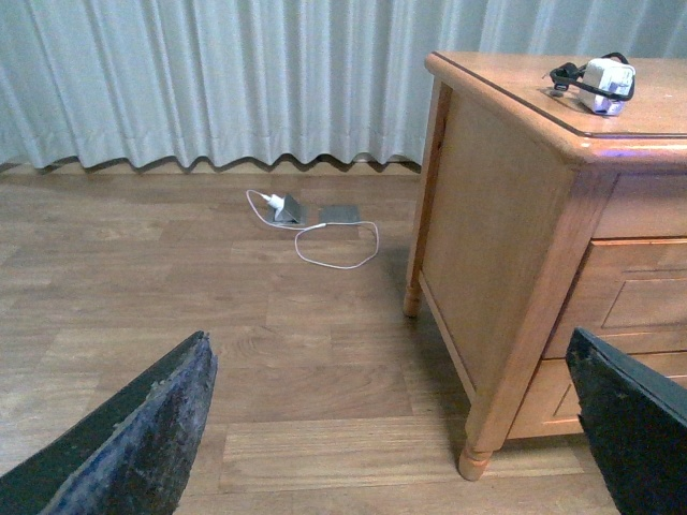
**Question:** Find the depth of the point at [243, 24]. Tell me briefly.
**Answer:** The camera sees the point at [243, 24] at a depth of 1.34 metres.

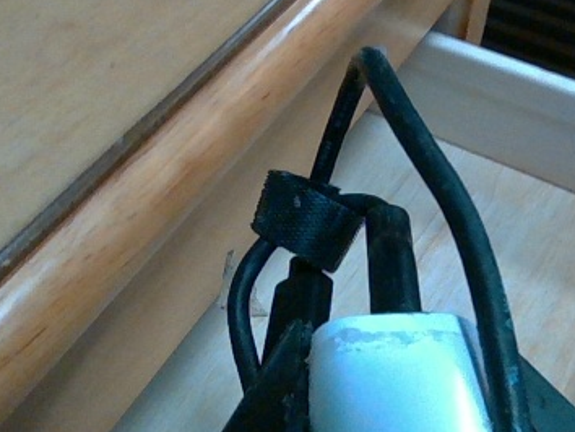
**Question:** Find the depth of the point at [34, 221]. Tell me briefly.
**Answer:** The camera sees the point at [34, 221] at a depth of 0.13 metres.

